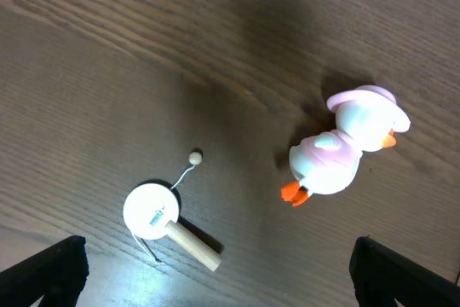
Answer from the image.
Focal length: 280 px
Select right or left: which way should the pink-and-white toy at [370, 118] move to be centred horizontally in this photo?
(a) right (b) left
(b) left

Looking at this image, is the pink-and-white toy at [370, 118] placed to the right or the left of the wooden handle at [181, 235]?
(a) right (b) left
(a) right

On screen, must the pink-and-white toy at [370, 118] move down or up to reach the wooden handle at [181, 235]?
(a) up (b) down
(b) down

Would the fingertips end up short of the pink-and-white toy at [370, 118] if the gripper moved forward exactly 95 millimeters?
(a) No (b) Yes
(b) Yes

